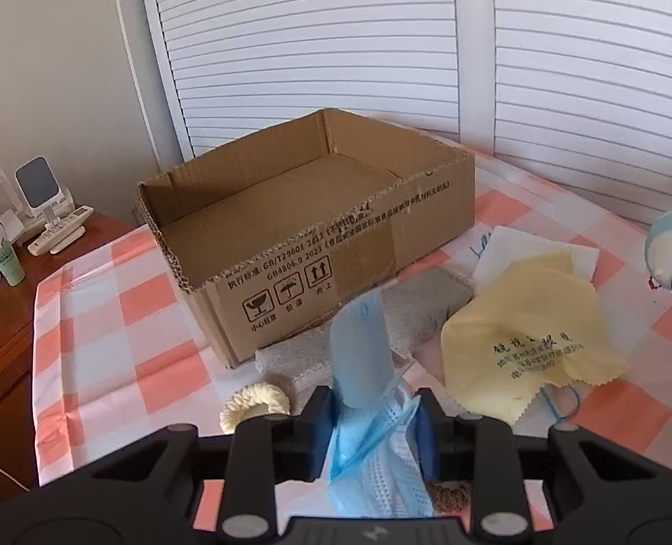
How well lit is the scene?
The scene is evenly lit and its main objects are clearly visible.

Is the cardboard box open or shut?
Open at the top

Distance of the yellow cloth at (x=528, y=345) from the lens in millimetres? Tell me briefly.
Somewhere near 250 mm.

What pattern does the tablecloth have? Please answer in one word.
Checked

